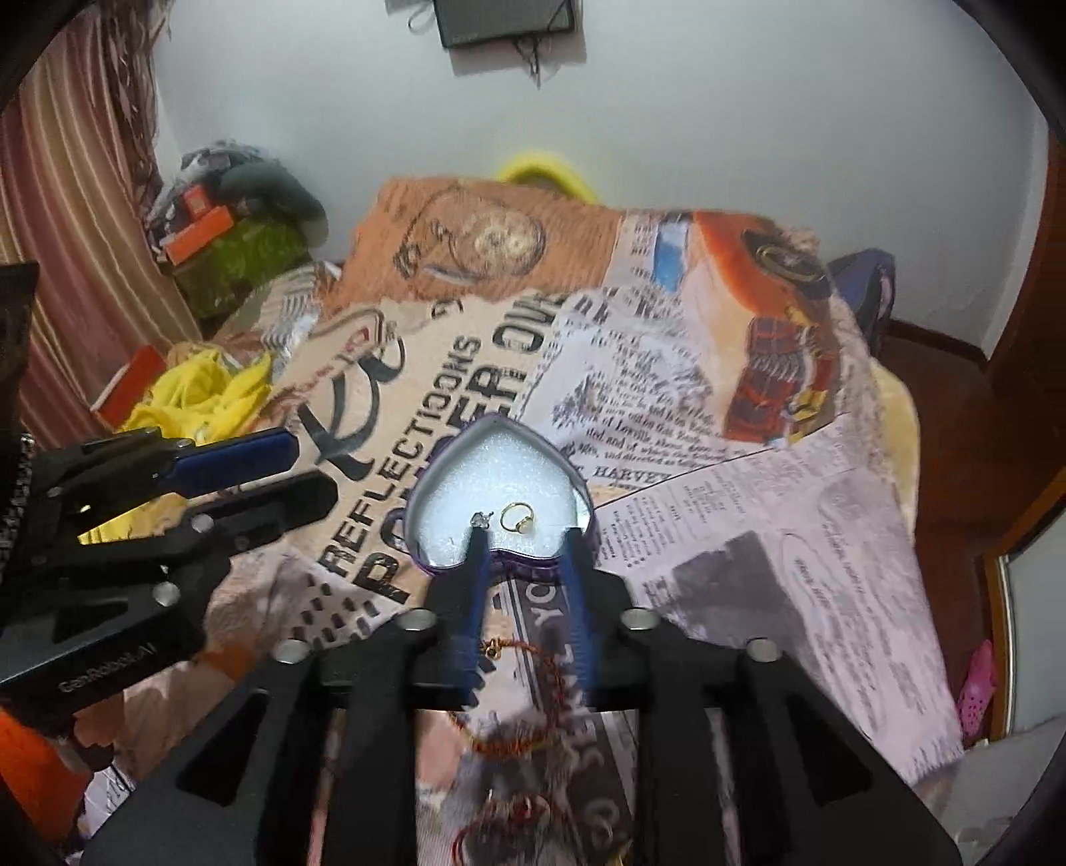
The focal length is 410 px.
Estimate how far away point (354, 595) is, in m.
0.219
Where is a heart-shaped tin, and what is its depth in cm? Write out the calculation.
Location: (498, 464)
Opposite edges: (412, 491), (591, 501)
Apparent size = √((591 - 412)² + (501 - 491)²) = 179 px
Real size ≈ 9.9 cm
Depth = focal length × real size / apparent size = 410 × 9.9 / 179 = 22.7 cm
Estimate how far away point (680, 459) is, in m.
0.256
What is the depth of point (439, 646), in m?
0.072
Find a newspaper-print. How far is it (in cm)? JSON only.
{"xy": [790, 545], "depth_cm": 19.0}
